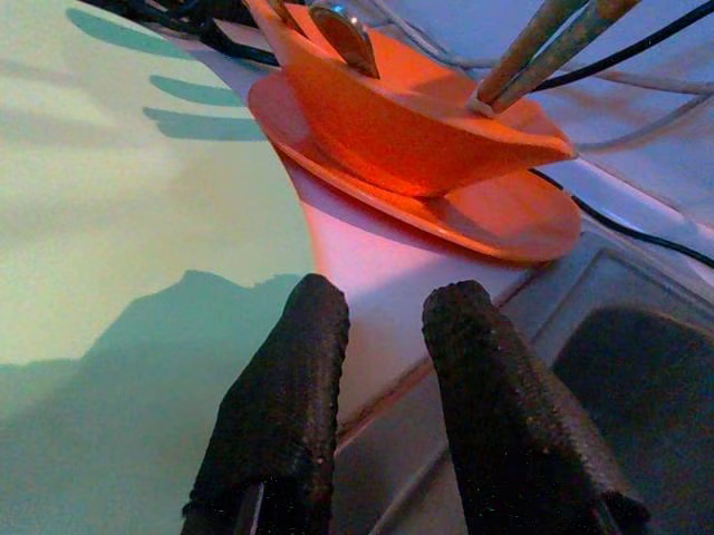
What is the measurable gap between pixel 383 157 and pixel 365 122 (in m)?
0.024

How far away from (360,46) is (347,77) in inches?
0.54

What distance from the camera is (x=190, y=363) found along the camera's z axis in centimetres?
9.8

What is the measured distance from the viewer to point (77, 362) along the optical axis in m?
0.088

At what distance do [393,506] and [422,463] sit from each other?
0.016 meters

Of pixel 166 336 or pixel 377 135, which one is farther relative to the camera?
pixel 377 135

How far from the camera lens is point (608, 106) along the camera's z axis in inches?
14.30

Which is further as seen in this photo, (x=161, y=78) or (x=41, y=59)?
(x=161, y=78)

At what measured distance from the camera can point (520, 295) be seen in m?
0.217

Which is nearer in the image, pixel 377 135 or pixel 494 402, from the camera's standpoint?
pixel 494 402

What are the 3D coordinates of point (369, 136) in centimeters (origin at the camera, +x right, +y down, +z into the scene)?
(0.5, -5.4, 18.9)

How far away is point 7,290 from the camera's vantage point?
9.3 centimetres

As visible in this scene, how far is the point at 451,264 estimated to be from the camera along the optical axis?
0.212 metres

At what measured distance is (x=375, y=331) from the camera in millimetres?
153

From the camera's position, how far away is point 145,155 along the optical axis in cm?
14.8

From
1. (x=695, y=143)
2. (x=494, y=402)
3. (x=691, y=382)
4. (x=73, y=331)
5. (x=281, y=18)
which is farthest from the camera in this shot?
(x=695, y=143)

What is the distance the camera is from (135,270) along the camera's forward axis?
0.363ft

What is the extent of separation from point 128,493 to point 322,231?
0.128m

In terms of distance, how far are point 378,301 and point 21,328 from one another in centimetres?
10.9

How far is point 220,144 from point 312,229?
49 millimetres

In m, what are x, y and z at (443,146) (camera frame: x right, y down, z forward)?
(0.034, -0.047, 0.178)

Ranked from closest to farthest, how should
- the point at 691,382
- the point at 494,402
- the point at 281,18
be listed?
1. the point at 494,402
2. the point at 281,18
3. the point at 691,382

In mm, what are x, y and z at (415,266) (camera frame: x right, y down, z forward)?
(26, 1, 198)
